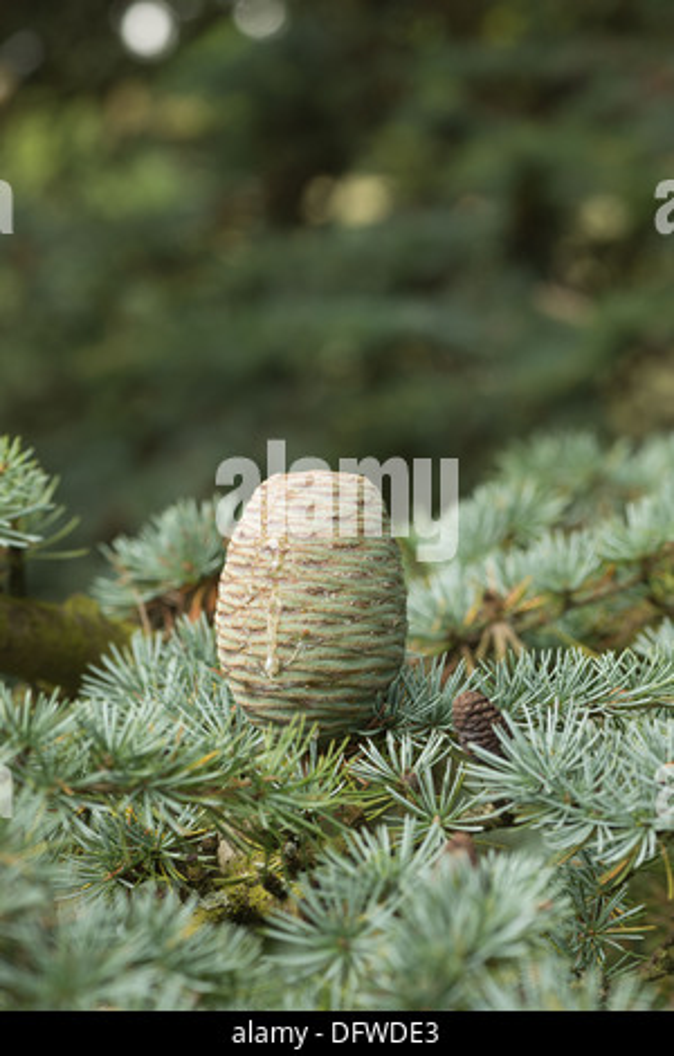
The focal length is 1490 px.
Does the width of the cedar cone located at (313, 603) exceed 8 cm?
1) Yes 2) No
2) No
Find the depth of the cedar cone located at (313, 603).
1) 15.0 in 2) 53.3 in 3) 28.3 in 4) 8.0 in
1) 15.0 in
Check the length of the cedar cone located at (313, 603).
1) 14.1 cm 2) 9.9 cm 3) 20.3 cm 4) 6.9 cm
4) 6.9 cm
